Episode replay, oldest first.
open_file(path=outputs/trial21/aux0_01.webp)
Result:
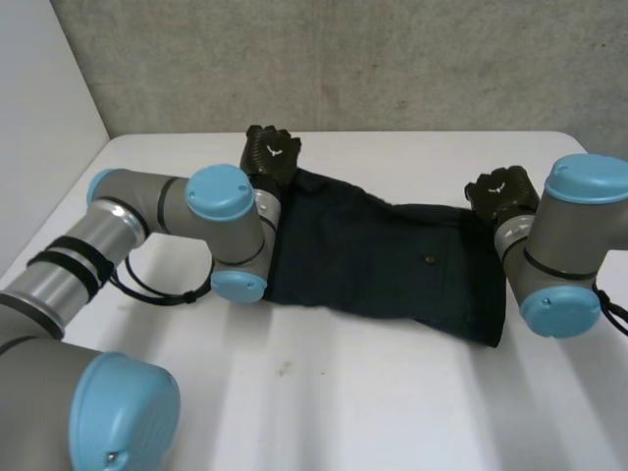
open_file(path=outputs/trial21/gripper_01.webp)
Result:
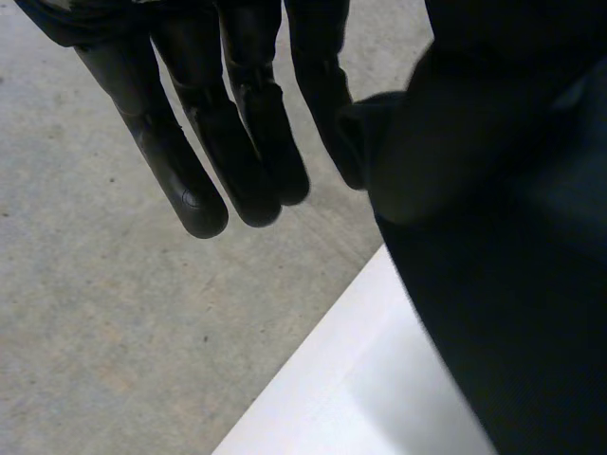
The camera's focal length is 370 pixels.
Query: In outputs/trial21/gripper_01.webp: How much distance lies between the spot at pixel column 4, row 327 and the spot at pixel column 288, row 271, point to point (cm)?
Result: 40.1 centimetres.
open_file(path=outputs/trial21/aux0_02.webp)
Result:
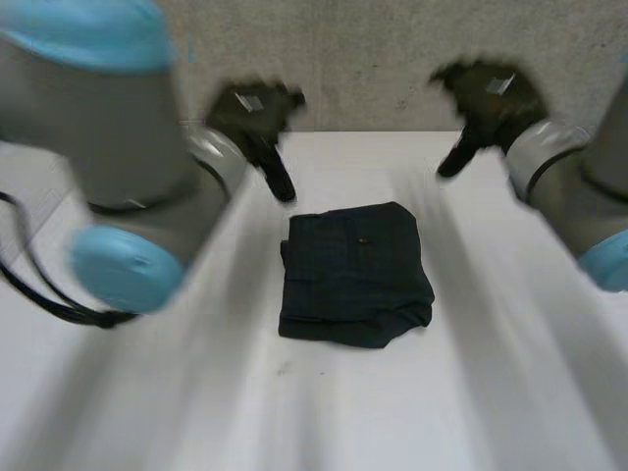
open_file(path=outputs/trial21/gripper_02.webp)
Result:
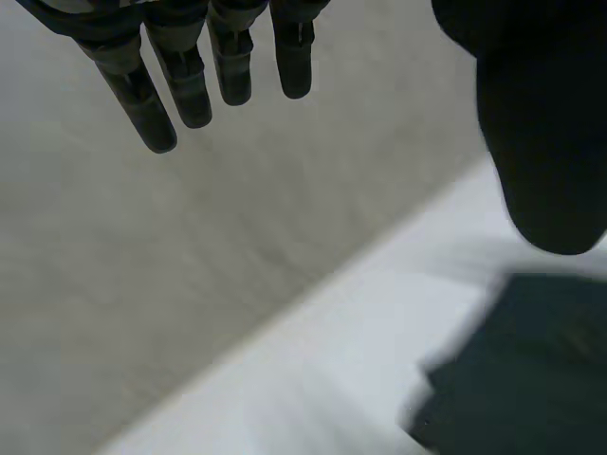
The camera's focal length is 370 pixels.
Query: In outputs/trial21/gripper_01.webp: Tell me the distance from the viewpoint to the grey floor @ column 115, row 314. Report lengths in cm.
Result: 51.3 centimetres.
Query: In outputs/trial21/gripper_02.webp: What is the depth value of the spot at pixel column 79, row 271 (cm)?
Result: 55.8 centimetres.
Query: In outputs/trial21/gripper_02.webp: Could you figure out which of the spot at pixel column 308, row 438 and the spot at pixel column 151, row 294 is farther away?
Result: The spot at pixel column 151, row 294.
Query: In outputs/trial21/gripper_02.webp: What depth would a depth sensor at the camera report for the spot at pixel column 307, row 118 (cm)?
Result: 68.7 centimetres.
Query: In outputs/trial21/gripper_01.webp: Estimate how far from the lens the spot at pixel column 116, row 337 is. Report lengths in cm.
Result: 50.8 centimetres.
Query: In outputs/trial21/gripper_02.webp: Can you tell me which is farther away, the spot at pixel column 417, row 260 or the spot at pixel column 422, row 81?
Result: The spot at pixel column 422, row 81.
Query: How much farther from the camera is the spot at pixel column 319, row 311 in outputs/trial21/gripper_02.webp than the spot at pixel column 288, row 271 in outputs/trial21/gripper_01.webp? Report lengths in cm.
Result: 11.6 centimetres.
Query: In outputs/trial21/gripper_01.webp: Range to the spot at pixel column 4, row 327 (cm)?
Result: 51.0 centimetres.
